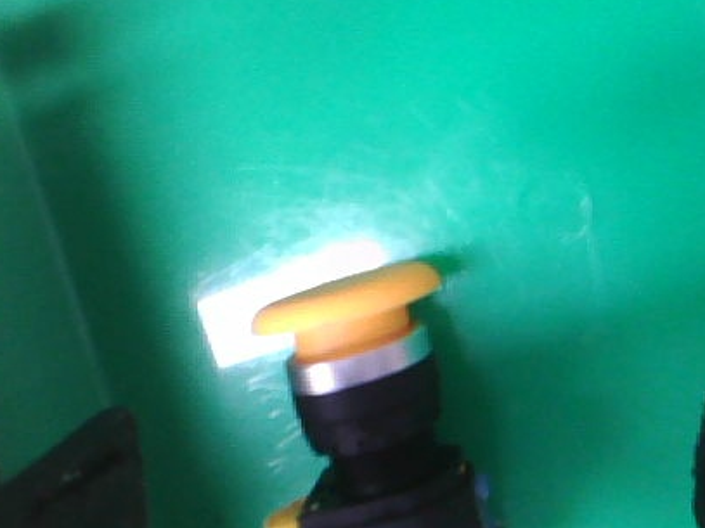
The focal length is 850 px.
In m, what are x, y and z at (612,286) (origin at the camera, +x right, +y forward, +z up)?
(0.057, 0.185, -0.005)

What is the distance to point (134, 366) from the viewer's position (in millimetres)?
200

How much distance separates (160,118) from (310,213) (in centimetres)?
4.2

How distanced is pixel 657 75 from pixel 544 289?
0.175ft

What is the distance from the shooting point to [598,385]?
186 millimetres

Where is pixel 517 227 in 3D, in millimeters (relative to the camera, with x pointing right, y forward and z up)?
(37, 189, 8)

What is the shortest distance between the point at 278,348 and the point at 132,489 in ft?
0.28

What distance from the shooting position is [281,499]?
0.648 ft

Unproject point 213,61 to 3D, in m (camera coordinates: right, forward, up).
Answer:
(-0.032, 0.200, 0.047)

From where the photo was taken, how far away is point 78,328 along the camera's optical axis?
199mm

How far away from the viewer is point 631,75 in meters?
0.18

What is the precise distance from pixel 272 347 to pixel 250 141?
0.157 feet

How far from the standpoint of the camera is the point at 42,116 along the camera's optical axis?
0.663 ft

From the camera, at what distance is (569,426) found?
0.613 feet

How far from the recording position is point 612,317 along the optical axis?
0.18 metres

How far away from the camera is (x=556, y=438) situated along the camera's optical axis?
0.615 ft

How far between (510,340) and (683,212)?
0.155ft

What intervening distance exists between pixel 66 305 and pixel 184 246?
0.03 meters
